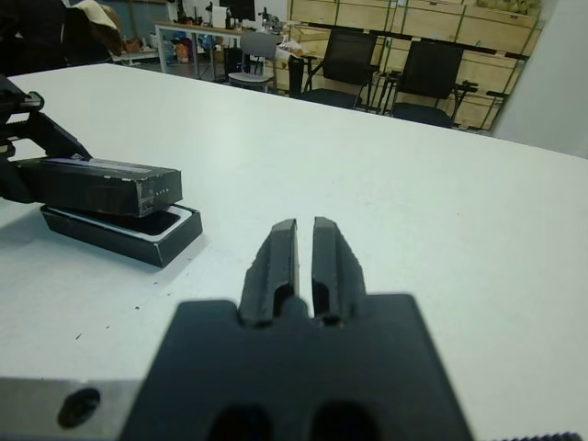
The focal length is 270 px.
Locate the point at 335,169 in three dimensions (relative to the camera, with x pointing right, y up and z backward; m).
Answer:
(0.044, 0.091, -0.373)

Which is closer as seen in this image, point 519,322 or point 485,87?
point 519,322

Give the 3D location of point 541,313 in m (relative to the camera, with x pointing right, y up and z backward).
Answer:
(0.184, -0.060, -0.208)

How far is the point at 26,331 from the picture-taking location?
0.495ft

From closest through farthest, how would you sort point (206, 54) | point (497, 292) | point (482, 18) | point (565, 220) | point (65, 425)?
point (65, 425), point (497, 292), point (565, 220), point (482, 18), point (206, 54)

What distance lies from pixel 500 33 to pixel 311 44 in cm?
173.4

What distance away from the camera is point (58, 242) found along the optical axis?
0.684 feet

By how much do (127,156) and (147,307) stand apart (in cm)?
24.8

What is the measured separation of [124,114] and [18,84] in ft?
1.12

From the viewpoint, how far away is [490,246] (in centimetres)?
27.0

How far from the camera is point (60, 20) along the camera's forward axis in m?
1.62

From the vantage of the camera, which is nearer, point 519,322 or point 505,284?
point 519,322

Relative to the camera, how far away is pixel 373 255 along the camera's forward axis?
0.24 m

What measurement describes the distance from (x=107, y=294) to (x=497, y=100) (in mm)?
3193

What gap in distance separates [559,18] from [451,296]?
2962mm

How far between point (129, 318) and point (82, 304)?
0.03 meters

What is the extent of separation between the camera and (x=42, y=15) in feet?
4.98

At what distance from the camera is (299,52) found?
8.705 feet

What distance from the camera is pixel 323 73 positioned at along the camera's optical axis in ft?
8.57

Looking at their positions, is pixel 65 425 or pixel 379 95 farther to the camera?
pixel 379 95

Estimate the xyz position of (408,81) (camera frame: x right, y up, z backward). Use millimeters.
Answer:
(901, 1329, -2338)

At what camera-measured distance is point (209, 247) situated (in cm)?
22.5

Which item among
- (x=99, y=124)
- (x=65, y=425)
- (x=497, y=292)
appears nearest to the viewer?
(x=65, y=425)
